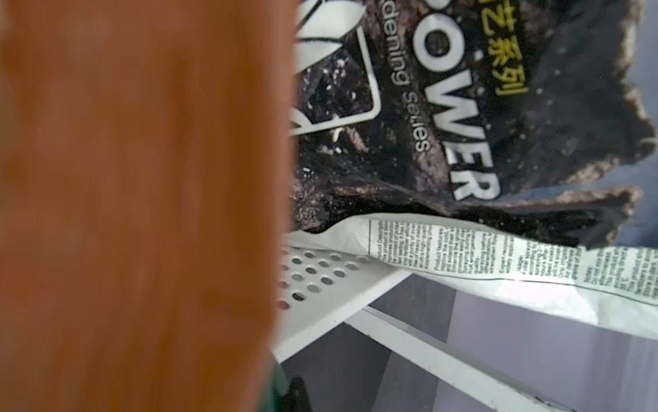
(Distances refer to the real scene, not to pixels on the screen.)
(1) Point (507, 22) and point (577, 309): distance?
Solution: about 6.0 inches
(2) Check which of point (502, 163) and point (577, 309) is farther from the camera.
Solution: point (577, 309)
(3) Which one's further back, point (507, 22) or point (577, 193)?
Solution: point (577, 193)
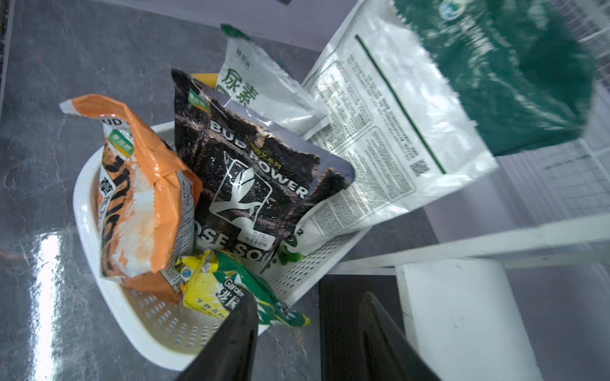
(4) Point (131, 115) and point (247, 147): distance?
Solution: about 3.4 inches
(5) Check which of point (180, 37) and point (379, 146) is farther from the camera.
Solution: point (180, 37)
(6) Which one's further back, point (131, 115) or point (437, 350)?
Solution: point (437, 350)
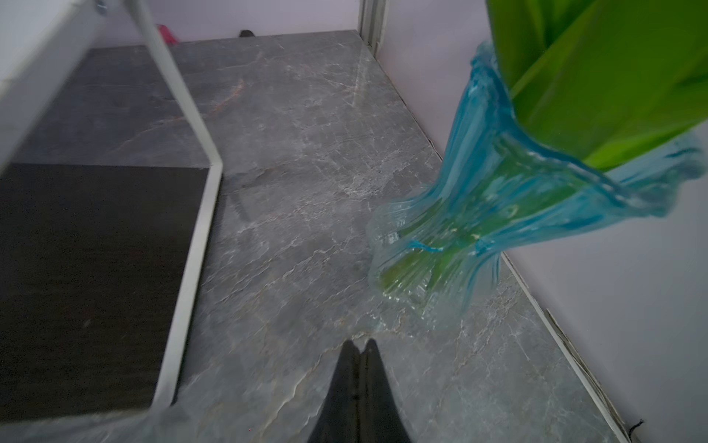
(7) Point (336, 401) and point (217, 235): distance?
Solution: about 8.8 inches
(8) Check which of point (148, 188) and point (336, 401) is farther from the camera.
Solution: point (148, 188)
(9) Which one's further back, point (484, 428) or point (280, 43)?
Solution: point (280, 43)
